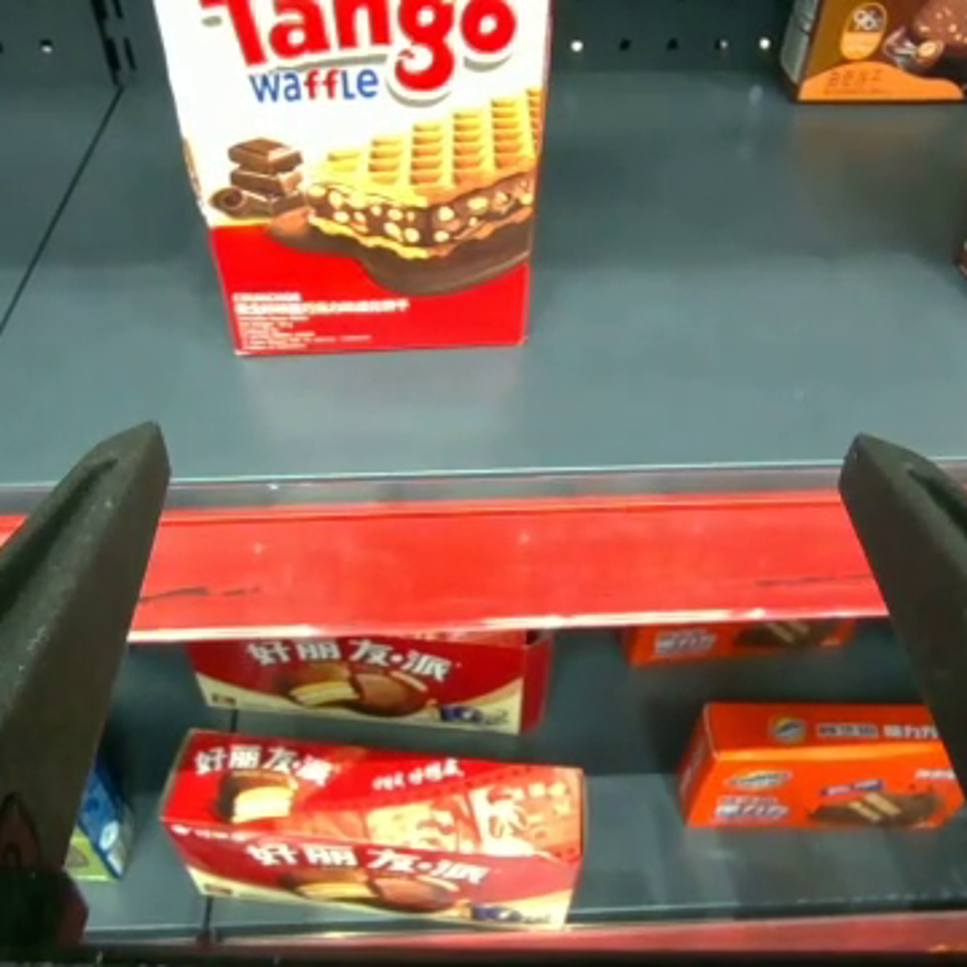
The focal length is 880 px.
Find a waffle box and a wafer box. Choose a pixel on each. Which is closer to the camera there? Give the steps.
Waffle box: pixel (404, 834), depth: about 46.6 cm
Wafer box: pixel (815, 766), depth: about 52.4 cm
Depths: 46.6 < 52.4
Answer: waffle box
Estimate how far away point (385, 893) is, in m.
0.504
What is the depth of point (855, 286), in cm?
30.9
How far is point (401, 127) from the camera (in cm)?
22.3
